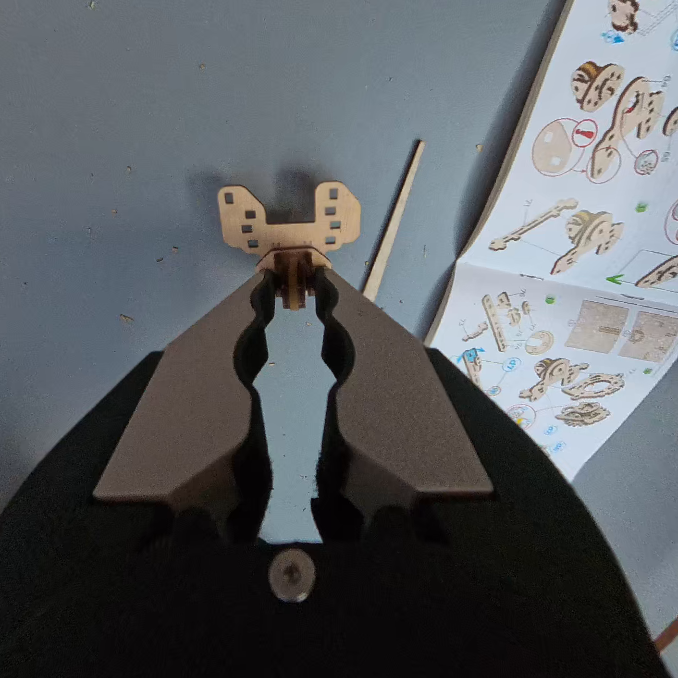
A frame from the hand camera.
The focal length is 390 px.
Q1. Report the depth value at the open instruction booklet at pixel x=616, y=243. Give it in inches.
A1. 7.5in

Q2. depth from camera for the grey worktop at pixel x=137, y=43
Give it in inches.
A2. 5.1in

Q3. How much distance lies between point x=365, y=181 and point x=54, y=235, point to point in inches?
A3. 5.6in

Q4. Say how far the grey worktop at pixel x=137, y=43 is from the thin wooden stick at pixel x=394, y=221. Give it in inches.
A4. 4.9in

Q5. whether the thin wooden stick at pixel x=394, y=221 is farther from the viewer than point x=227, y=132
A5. Yep

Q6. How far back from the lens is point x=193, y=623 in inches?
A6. 1.9in

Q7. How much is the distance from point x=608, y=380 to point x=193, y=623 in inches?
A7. 10.2in

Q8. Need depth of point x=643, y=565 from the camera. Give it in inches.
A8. 14.2in

